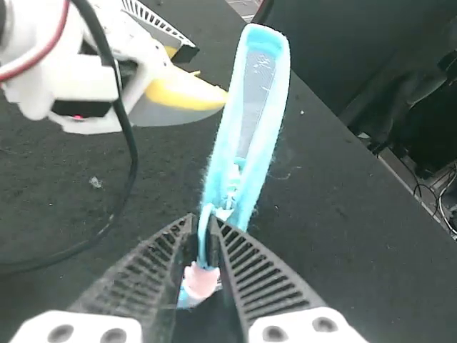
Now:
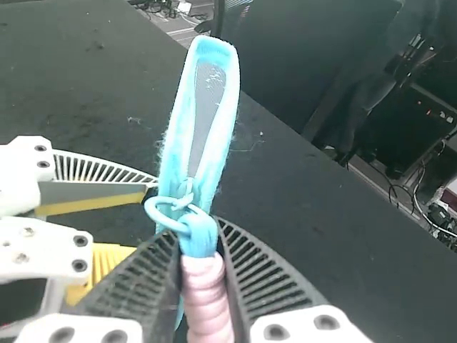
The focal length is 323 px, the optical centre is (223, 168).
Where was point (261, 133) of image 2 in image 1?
[302, 112]
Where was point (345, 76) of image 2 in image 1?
[396, 66]
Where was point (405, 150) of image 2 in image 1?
[440, 151]
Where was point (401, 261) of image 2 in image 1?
[416, 255]
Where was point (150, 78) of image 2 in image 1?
[203, 42]
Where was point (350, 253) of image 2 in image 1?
[369, 239]
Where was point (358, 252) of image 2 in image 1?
[377, 240]
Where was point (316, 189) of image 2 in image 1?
[347, 175]
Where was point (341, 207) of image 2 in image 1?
[368, 196]
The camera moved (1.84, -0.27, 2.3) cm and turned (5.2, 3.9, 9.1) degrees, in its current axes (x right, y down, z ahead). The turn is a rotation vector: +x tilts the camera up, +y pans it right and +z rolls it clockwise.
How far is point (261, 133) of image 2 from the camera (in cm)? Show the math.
Match in image 1: (302, 112)
Lens distortion: small
With the camera's turn undone = (302, 112) rotated by (-5.2, -3.9, -9.1) degrees = (271, 133)
Parallax in x = 271 - 261 = 10 px
Pixels from centre = 271 - 223 = 48 px
Depth = (focal length · move right - pixels from centre · move ahead) / parallax = (323 · 1.84 - 48 · 2.3) / 10 = (594.32 - 110.4) / 10 = 483.92 / 10 = 48.4 cm
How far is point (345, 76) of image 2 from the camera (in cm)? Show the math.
Match in image 1: (396, 66)
Lens distortion: small
With the camera's turn undone = (396, 66) rotated by (-5.2, -3.9, -9.1) degrees = (350, 77)
Parallax in x = 350 - 345 = 5 px, too small to triangulate
Depth by eye ≈ 67.0 cm
